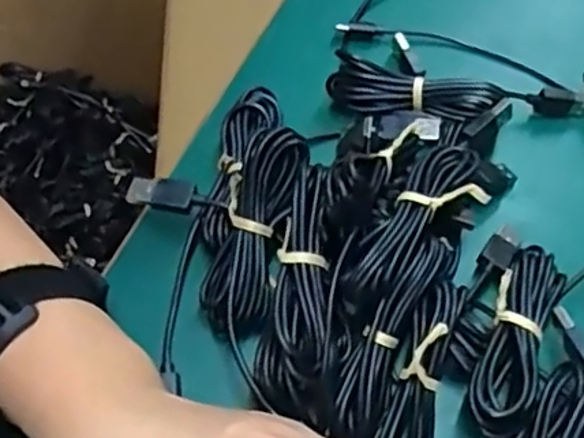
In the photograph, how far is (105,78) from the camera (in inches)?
38.49

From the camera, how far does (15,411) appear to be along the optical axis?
28.6cm

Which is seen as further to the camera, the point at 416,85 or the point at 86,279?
the point at 416,85

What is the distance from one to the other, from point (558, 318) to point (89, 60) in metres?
0.78

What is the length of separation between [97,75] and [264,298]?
0.71 m

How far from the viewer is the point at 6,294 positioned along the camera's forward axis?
0.982 feet

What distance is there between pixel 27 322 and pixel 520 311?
196 mm

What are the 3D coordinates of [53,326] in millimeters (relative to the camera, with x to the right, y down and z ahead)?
(-90, 41, 299)

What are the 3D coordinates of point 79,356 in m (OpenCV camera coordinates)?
(-0.078, 0.051, 0.290)

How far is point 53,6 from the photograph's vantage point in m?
0.93

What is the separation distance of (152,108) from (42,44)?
0.496 ft

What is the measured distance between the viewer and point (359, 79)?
0.39 m

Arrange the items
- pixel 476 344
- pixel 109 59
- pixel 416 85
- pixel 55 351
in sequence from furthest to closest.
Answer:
pixel 109 59 > pixel 416 85 > pixel 476 344 > pixel 55 351

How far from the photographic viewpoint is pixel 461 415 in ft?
1.08

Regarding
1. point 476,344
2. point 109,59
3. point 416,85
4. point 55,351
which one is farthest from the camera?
point 109,59

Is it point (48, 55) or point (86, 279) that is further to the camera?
point (48, 55)

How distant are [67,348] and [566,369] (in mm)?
193

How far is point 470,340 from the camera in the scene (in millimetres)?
327

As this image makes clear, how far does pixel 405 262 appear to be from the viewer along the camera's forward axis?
31.2 centimetres

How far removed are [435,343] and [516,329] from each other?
0.04m

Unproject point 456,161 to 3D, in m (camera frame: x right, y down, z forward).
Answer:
(0.072, -0.025, 0.334)

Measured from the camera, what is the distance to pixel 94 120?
951 mm
